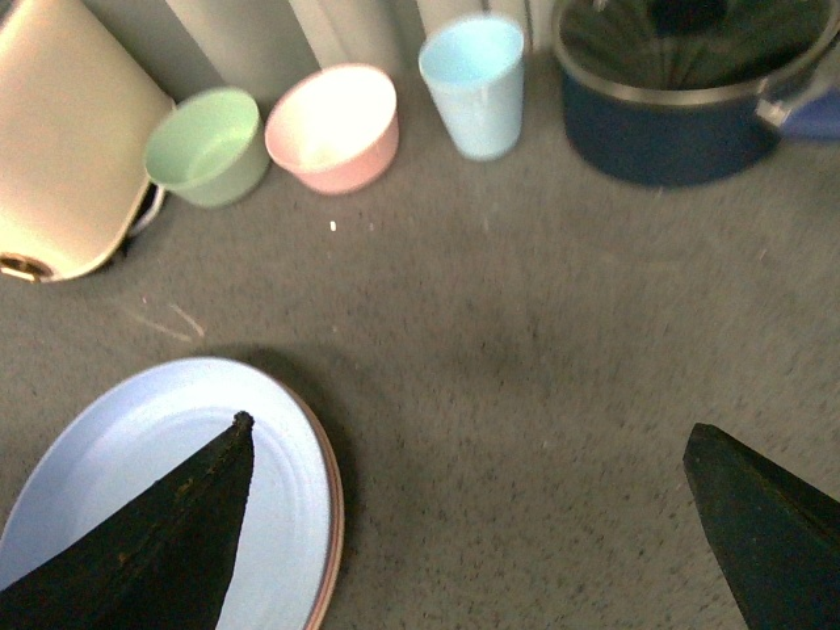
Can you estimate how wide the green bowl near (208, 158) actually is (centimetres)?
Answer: 11.1cm.
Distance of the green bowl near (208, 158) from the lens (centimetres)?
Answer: 50.4cm.
